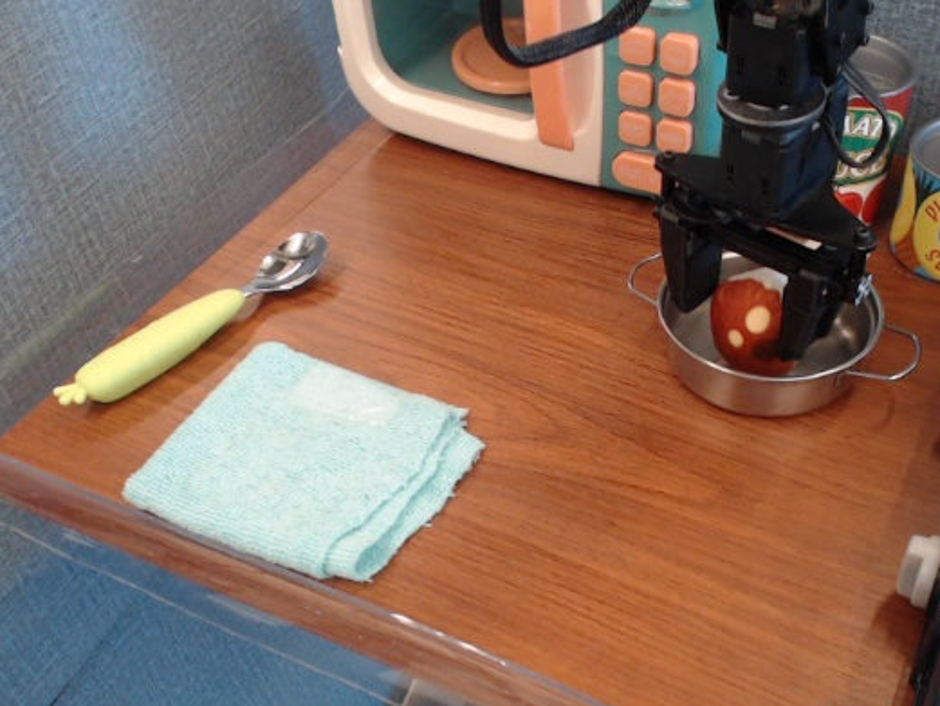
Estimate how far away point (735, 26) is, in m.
0.39
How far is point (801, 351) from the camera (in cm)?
45.7
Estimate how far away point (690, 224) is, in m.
0.46
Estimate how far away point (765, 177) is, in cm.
41.7
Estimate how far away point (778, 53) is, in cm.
38.3
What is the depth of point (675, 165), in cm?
45.7
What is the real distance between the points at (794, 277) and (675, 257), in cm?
6.0
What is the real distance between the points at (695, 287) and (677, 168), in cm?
5.7
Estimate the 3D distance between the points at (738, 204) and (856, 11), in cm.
8.2
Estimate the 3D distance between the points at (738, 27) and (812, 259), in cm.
9.5
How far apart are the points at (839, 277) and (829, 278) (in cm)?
0.5
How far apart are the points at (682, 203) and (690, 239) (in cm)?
1.5
